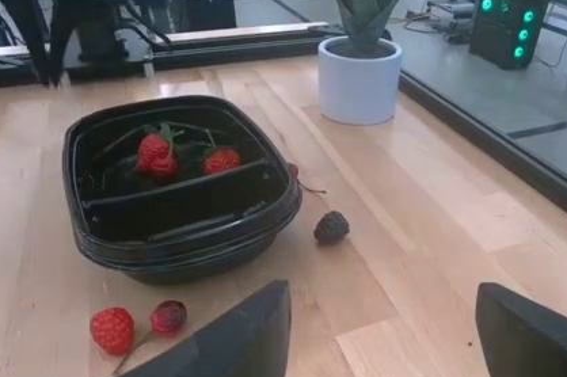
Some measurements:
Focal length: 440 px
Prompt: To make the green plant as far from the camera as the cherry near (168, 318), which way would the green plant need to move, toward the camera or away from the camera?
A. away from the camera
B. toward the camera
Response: B

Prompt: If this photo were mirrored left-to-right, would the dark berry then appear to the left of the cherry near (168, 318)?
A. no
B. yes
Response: B

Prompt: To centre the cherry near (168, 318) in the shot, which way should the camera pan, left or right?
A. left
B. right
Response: A

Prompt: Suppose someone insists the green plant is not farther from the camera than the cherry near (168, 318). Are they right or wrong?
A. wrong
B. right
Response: A

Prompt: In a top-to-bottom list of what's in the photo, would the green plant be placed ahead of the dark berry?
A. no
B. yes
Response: B

